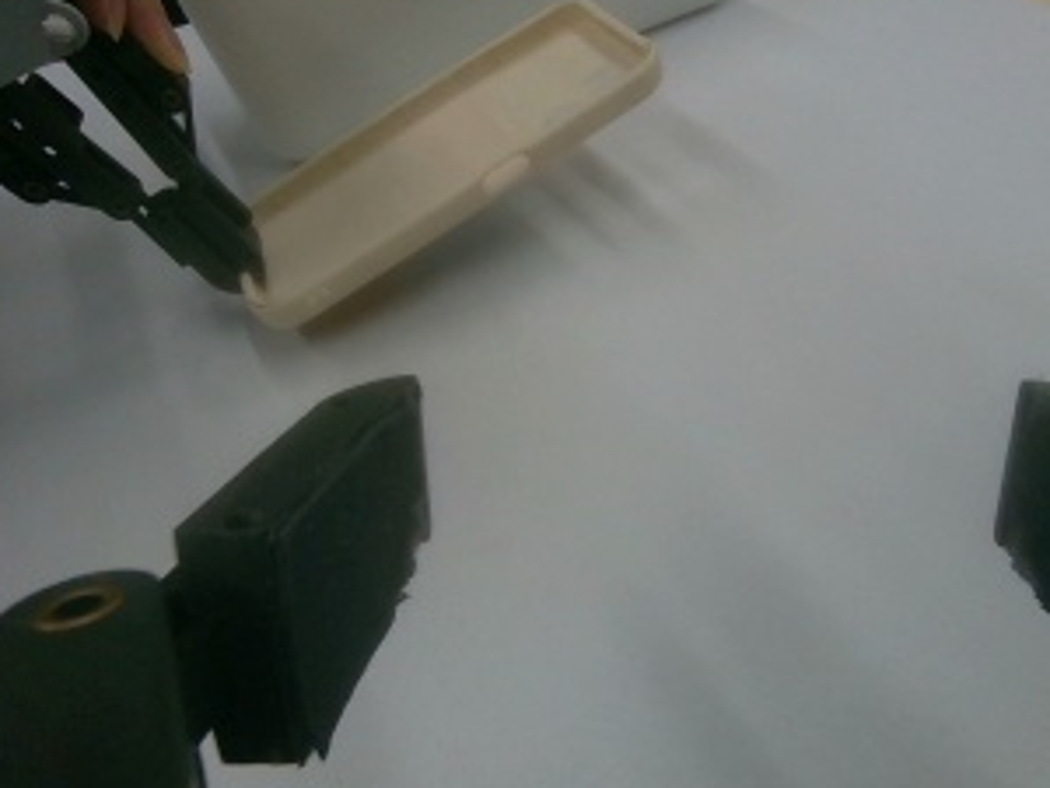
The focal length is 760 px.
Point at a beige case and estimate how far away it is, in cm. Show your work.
Position in the image: (372, 201)
Edge pixels: (241, 287), (629, 29)
Size in the image = √((629 - 241)² + (287 - 29)²) = 466 px
True size ≈ 17.1 cm
Depth = focal length · true size / size in the image = 760 · 17.1 / 466 = 27.9 cm
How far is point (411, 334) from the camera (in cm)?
26.8
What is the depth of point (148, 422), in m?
0.25
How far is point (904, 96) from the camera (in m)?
0.34
